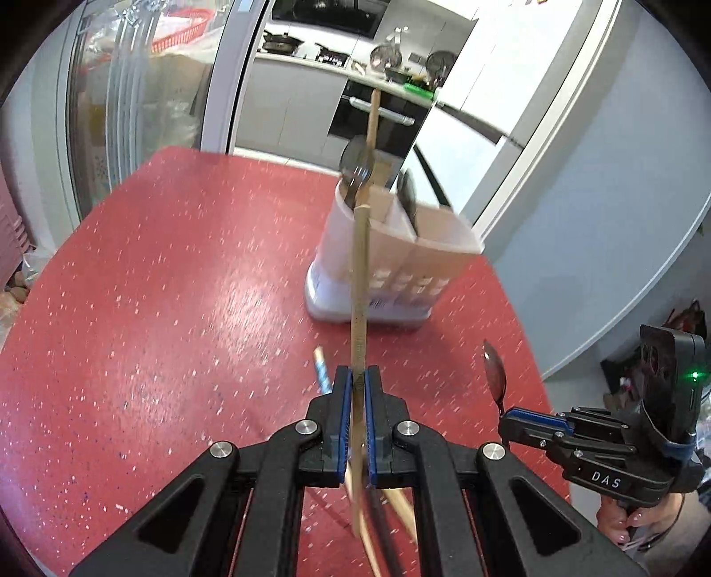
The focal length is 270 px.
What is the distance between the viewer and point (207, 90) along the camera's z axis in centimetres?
38.3

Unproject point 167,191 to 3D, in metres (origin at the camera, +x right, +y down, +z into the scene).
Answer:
(-0.358, -0.210, 0.389)

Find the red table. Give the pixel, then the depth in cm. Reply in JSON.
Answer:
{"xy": [133, 289], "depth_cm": 25.9}

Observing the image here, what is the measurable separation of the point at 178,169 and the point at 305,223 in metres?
0.331

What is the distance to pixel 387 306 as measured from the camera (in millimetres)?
312

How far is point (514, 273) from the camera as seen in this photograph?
25.33 inches

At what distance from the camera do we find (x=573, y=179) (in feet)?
1.376

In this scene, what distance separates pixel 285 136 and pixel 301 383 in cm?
200.5

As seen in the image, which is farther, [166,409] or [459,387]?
[459,387]

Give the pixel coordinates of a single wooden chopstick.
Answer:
(361, 275)

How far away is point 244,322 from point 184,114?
698 mm

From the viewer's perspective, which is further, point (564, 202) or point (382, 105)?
point (382, 105)

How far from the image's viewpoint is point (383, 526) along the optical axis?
0.198m

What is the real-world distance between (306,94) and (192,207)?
5.458 feet

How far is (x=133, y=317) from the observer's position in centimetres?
24.0

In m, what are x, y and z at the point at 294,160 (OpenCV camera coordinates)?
(-0.489, -1.087, 1.839)

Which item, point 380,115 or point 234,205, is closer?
point 234,205

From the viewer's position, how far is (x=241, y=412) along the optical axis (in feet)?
0.763

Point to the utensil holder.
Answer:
(391, 266)

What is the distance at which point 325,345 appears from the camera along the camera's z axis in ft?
1.037
